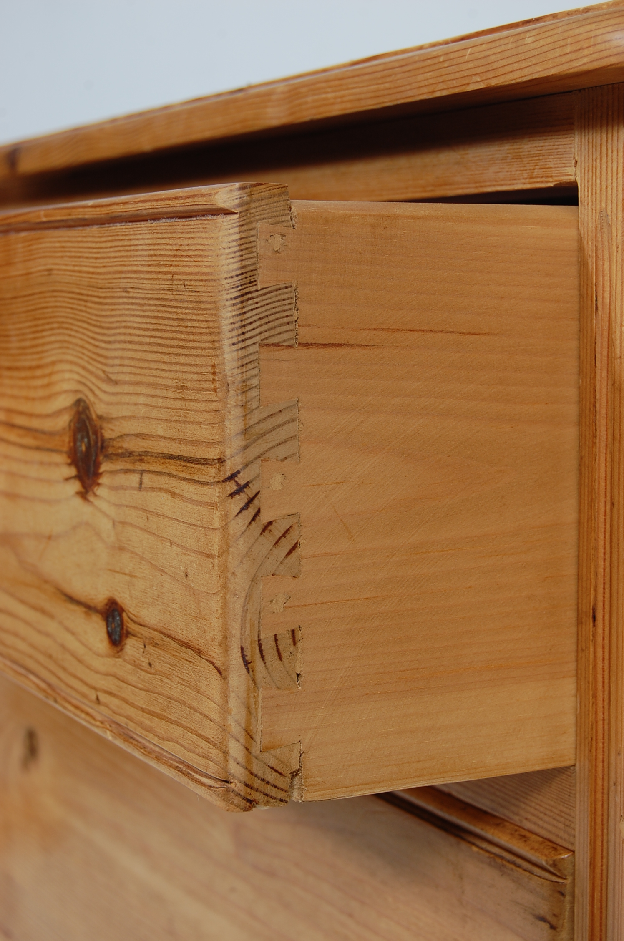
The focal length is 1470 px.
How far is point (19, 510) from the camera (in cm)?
50.8
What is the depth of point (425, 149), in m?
0.47
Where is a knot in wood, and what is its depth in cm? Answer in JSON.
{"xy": [86, 445], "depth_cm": 45.7}
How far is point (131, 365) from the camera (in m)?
0.43
